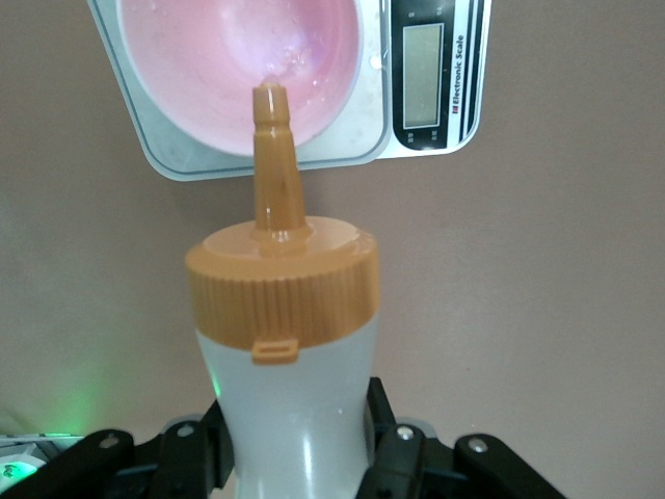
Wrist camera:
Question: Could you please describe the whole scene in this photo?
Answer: A black gripper is holding a translucent whitish squeeze bottle with an orange nozzle cap over a plain brownish surface. Beyond the nozzle, a pink bowl sits on an electronic scale, and a green glow is visible at the lower left.

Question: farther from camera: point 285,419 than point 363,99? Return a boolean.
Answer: False

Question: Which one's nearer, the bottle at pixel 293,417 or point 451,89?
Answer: The bottle at pixel 293,417.

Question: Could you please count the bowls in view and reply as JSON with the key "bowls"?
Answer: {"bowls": 1}

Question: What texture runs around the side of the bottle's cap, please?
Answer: Fine vertical ridges

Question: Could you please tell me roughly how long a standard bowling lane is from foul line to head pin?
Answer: About 18 metres (60 feet)

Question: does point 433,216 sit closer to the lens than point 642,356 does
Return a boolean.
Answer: True

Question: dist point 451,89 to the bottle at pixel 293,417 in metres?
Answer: Approximately 0.200 m.

